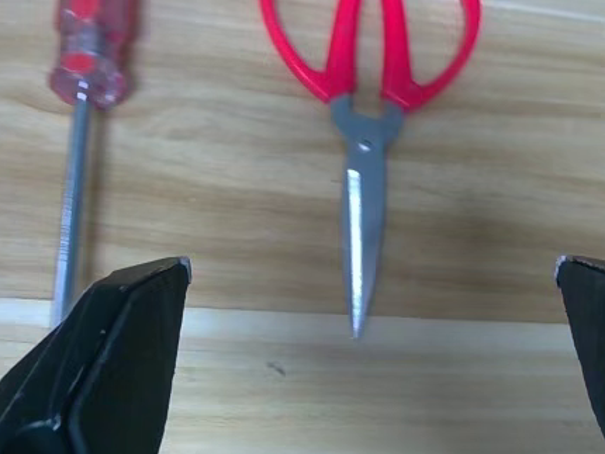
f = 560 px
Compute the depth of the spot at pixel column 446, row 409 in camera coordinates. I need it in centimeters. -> ~17.2 cm
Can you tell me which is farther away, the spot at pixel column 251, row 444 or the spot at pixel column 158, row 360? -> the spot at pixel column 251, row 444
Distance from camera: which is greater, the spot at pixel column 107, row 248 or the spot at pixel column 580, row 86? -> the spot at pixel column 580, row 86
